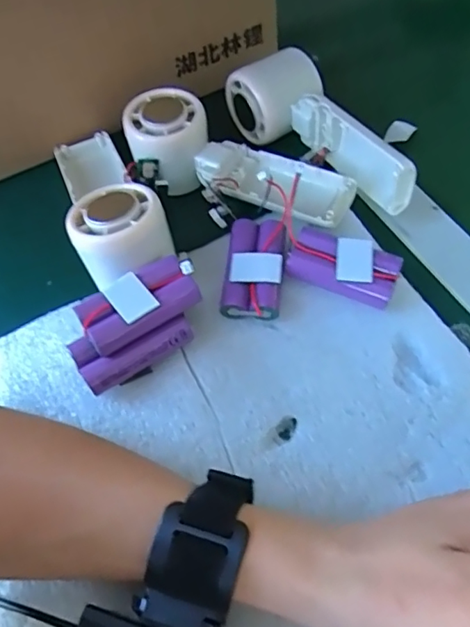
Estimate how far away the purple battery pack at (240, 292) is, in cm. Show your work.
Opposite edges: (267, 218), (257, 317)
Actual span ≈ 6.3 cm
Span in pixels = √((267 − 257)² + (317 − 218)²) = 100 px
Focal length ≈ 530 px
Depth = focal length × actual span ÷ span in pixels = 530 × 6.3 ÷ 100 = 33.4 cm
